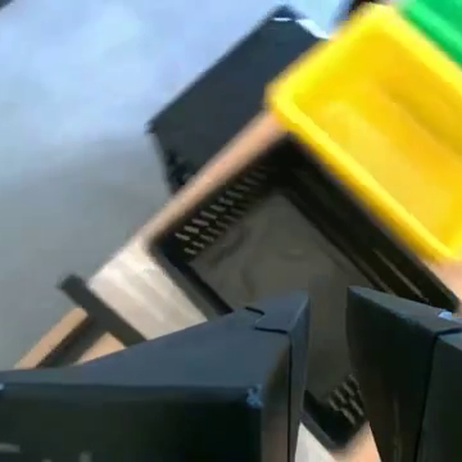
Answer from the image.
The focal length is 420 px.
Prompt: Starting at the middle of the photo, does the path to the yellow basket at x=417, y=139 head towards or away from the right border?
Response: Towards

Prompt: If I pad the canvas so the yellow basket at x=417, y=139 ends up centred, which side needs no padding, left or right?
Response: Left

